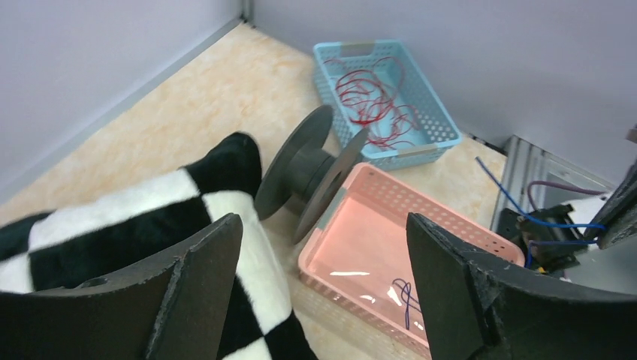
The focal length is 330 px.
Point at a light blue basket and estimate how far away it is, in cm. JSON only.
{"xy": [433, 112], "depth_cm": 66.0}
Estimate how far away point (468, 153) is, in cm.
70.1
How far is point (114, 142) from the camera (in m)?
0.57
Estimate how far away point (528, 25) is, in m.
0.59
